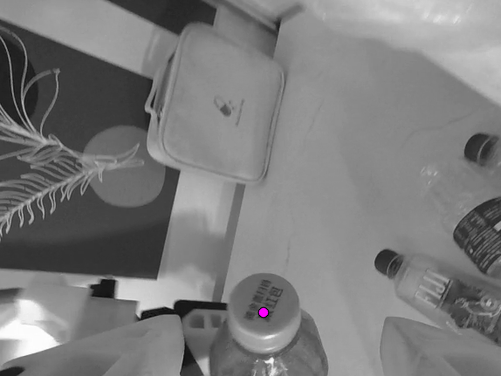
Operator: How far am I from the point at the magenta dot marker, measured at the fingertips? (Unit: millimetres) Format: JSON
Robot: {"estimate_mm": 51}
